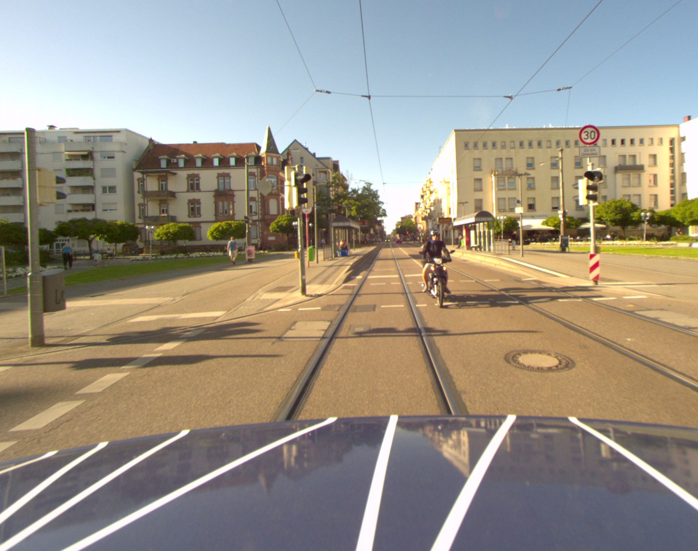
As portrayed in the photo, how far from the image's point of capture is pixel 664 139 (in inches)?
1875

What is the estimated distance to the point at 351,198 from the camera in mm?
57318

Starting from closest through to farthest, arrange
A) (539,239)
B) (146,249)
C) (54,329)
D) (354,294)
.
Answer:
(54,329) < (354,294) < (539,239) < (146,249)

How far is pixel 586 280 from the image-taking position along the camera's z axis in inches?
430

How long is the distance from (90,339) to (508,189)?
5486cm

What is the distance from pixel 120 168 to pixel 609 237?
245ft

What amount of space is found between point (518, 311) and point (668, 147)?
65824 mm

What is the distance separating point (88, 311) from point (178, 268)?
14.3m

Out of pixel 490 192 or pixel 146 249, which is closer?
pixel 490 192

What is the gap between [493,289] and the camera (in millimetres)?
10290

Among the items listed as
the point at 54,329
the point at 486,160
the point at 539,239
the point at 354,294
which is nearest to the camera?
the point at 54,329

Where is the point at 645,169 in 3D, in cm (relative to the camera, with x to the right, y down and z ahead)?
(4687, -1652, 4776)

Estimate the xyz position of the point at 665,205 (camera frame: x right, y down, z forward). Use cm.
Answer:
(5102, -1106, 4874)

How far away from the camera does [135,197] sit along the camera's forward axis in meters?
62.3

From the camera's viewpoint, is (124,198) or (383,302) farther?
(124,198)

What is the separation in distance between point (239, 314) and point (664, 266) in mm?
17041

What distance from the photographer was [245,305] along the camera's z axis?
9710 mm

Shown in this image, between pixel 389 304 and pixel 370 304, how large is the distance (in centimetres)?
47

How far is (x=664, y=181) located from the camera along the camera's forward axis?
48.3 meters

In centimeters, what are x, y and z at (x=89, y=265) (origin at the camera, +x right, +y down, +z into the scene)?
(-1718, -82, 2617)

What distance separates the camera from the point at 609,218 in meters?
44.0

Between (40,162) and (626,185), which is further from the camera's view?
(40,162)

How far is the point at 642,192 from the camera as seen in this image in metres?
48.3
